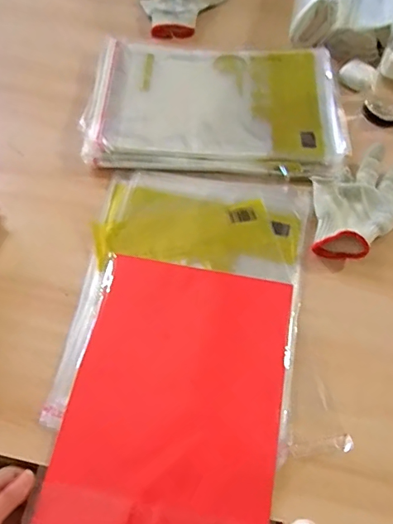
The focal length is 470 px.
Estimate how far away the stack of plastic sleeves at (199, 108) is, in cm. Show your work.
Opposite edges: (84, 109), (346, 121)
Real span ≈ 37.5 cm
Span in the image = √((346 - 84)² + (121 - 109)²) = 262 px
Distance = focal length × real span / span in the image = 470 × 37.5 / 262 = 67.3 cm
